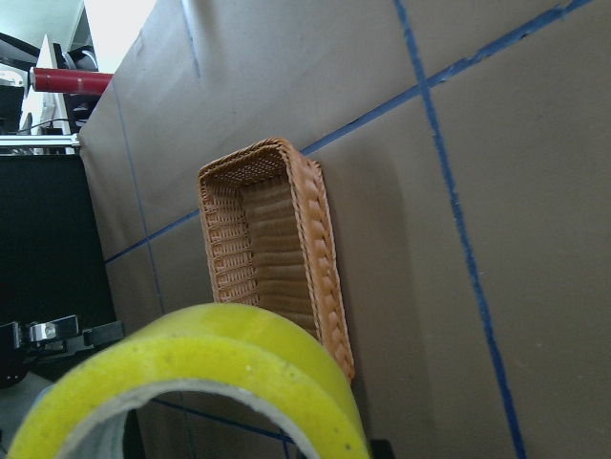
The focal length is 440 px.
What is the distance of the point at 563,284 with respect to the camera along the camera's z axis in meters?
0.363

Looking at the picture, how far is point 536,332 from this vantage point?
1.271ft

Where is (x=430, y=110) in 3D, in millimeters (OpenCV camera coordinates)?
(124, -118, 443)

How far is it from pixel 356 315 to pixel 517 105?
1.032 feet

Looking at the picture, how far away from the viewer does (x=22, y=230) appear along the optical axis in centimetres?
117.0

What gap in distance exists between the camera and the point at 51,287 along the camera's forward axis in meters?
1.176

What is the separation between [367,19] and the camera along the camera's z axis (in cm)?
49.4

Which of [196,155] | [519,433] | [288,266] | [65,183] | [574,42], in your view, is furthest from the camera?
[65,183]

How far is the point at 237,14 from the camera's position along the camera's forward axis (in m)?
0.717

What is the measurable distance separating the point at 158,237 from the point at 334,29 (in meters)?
0.669

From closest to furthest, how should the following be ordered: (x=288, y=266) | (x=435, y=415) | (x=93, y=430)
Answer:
1. (x=93, y=430)
2. (x=435, y=415)
3. (x=288, y=266)

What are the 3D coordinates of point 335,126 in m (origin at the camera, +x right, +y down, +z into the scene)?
(0.037, -0.128, 0.559)

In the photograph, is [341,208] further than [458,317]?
Yes

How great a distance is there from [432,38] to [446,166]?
12.5cm

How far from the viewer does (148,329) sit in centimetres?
11.7

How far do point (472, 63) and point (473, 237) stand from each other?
0.527 feet

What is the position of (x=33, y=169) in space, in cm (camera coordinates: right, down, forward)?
(-76.2, -16.3, 123.1)

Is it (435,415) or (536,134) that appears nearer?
(536,134)

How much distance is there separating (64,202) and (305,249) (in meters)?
1.030

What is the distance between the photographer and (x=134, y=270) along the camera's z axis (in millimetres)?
1149

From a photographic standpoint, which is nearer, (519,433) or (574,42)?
(574,42)

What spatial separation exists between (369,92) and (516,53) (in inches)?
6.76

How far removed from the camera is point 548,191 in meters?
0.363
